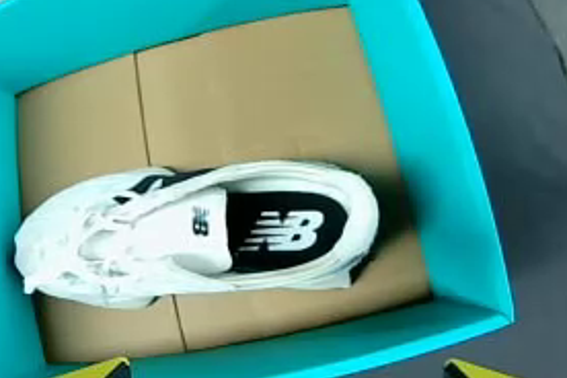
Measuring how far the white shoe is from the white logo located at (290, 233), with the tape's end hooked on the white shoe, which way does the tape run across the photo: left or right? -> right
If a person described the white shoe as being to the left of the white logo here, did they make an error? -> no
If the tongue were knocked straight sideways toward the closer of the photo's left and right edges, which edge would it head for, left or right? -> left
